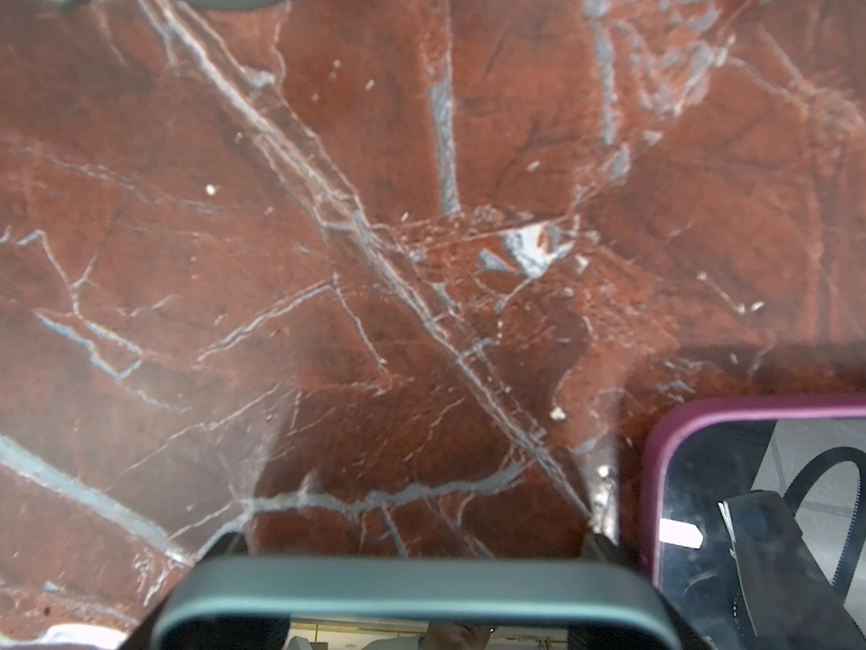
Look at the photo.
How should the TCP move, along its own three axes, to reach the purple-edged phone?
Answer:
Right: 3.3 in, then up: 0.5 in, then back: 0.2 in
